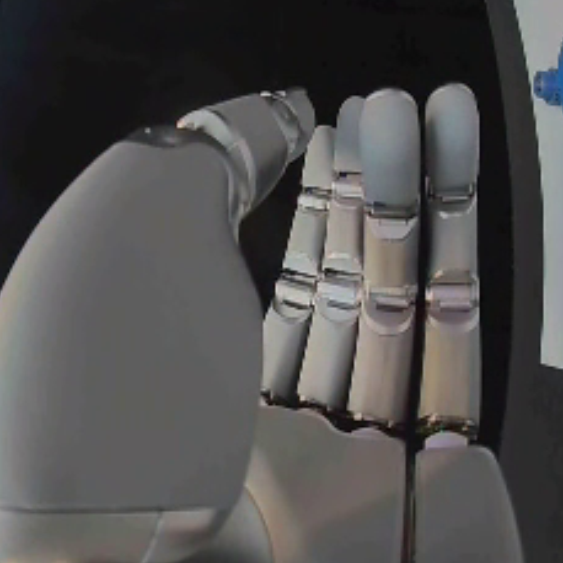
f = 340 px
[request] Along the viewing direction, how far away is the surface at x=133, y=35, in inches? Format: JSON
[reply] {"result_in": 31.9}
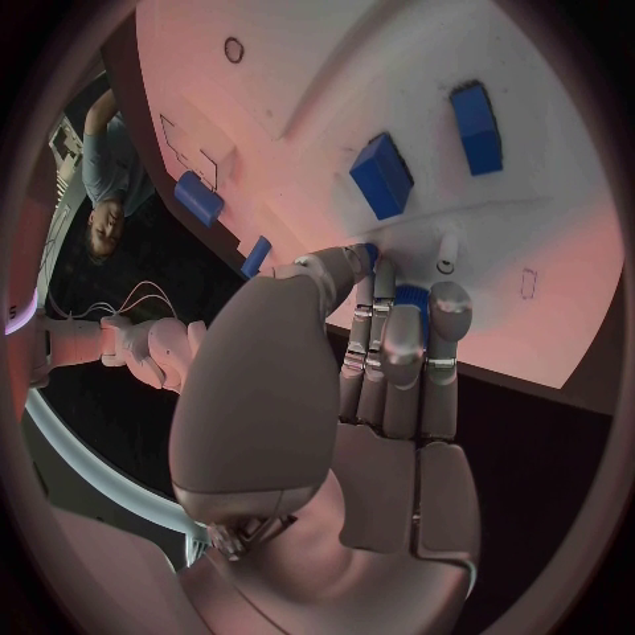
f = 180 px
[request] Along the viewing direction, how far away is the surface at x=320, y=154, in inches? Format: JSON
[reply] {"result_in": 3.1}
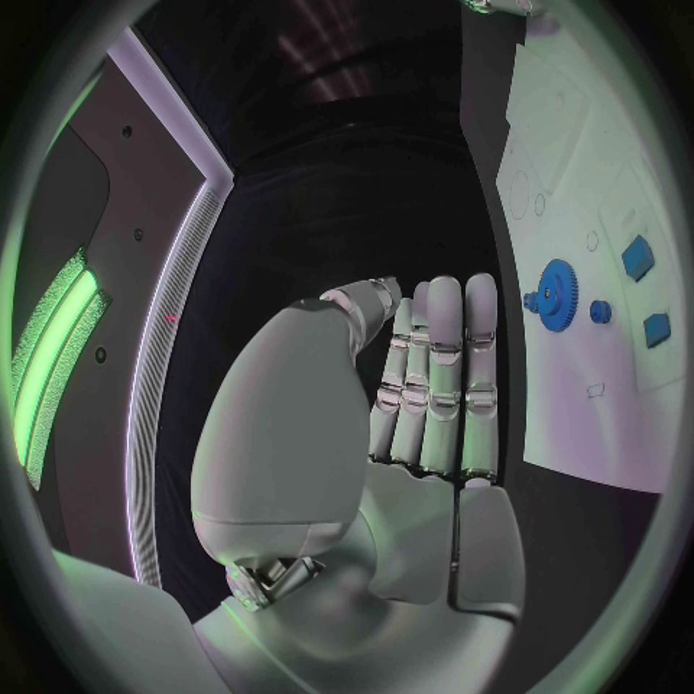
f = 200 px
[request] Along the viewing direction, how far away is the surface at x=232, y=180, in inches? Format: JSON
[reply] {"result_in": 61.1}
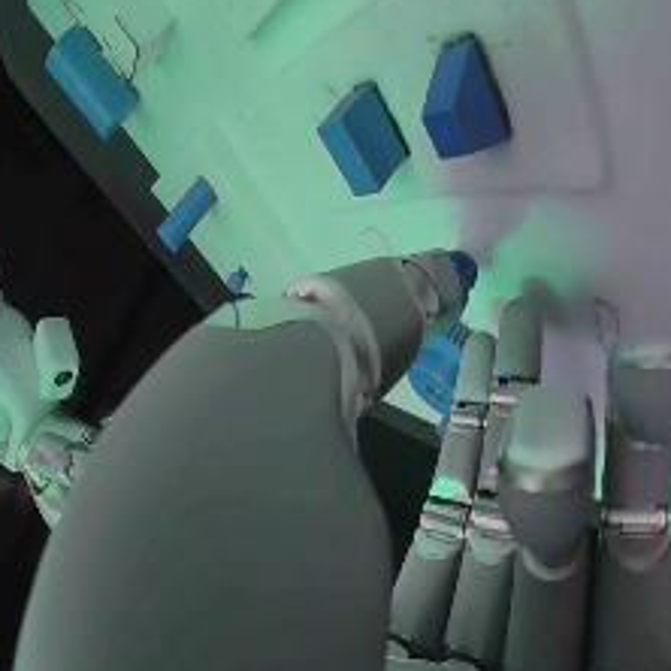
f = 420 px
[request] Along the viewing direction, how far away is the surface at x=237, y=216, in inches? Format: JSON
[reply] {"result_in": 10.0}
